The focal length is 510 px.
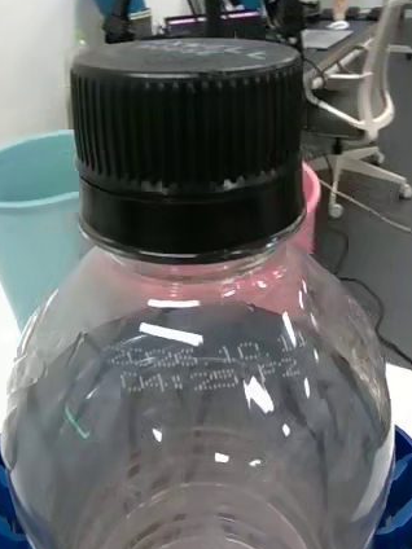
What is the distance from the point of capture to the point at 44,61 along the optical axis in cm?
175.3

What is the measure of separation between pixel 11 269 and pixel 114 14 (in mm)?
724

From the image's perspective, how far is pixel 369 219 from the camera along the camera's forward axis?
2320mm

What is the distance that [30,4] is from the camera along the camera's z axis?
1.632 metres

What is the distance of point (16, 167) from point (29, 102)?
140.5 centimetres

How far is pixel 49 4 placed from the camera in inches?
66.81

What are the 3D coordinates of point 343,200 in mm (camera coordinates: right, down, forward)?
(678, -369, 2492)

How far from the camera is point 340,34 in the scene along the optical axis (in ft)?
7.599

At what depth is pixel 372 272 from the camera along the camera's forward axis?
2.002 metres

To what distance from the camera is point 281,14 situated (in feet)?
2.600

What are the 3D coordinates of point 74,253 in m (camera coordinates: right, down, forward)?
(-0.111, -0.019, 0.430)

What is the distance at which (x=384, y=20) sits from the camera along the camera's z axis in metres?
1.914

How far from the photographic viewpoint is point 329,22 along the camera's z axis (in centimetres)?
253.0

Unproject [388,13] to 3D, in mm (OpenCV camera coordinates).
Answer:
(704, -1009, 1890)
